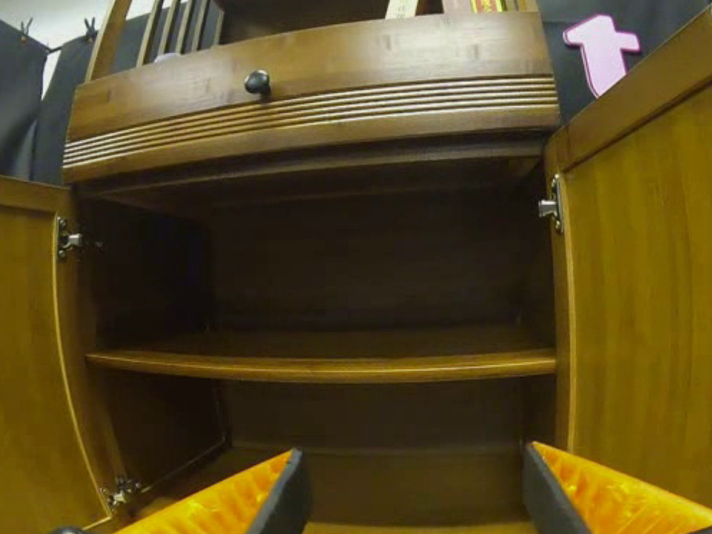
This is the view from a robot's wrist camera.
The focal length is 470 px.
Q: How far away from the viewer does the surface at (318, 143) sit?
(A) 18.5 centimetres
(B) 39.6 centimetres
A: B
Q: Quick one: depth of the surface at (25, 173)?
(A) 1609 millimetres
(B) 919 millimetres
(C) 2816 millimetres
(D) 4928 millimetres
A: B
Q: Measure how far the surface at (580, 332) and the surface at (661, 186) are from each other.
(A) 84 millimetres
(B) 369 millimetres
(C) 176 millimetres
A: C
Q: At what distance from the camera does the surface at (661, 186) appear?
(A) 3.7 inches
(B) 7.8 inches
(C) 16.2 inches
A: B
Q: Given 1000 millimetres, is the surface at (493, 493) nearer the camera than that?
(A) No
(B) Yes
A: B
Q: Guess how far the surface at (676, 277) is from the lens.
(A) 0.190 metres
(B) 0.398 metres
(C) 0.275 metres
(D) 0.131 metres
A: A
